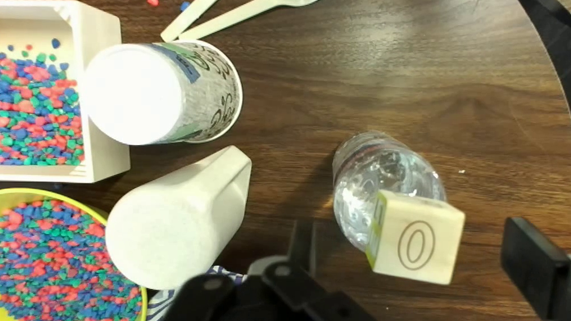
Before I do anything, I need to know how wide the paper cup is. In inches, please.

2.6 inches

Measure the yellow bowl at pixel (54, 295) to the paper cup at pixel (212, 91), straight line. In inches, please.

10.0 inches

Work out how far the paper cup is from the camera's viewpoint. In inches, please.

12.0 inches

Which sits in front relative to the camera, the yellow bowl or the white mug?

the white mug

